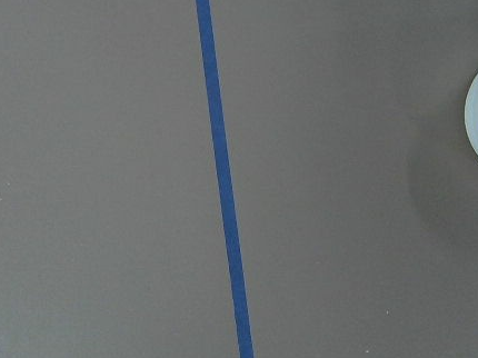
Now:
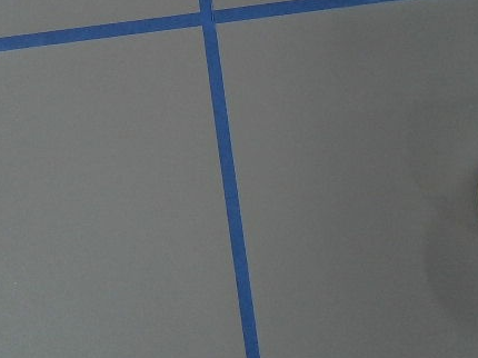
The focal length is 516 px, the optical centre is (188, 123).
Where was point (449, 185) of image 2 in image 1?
[433, 105]
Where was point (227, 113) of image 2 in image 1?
[213, 32]
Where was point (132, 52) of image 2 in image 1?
out of view
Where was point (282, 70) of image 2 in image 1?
out of view
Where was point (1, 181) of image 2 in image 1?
out of view
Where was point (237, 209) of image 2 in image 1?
[222, 127]
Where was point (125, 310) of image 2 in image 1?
[109, 226]
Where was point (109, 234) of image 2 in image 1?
[94, 150]
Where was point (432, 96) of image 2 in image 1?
[417, 16]
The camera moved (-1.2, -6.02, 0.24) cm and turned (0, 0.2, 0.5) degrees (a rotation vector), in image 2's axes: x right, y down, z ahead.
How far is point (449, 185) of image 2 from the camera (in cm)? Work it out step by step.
Same point in image 1: (433, 105)
Lens distortion: small
With the camera's turn undone = (433, 105) rotated by (0, -0.2, -0.5) degrees = (431, 103)
Shift in y = 103 − 185 = -82 px
Pixels from centre = 103 − 123 = -20 px
Depth = (focal length × move down − pixels from centre × move ahead) ÷ shift = (516 × (-6.02) − (-20) × 0.24) ÷ (-82) = (-3106.32 − (-4.8)) ÷ (-82) = -3101.52 ÷ (-82) = 37.8 cm
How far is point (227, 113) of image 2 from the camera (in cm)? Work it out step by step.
Same point in image 1: (213, 32)
Lens distortion: small
With the camera's turn undone = (213, 32) rotated by (0, -0.2, -0.5) degrees = (210, 32)
Shift in y = 32 − 113 = -81 px
Pixels from centre = 32 − 123 = -91 px
Depth = (focal length × move down − pixels from centre × move ahead) ÷ shift = (516 × (-6.02) − (-91) × 0.24) ÷ (-81) = (-3106.32 − (-21.84)) ÷ (-81) = -3084.48 ÷ (-81) = 38.1 cm
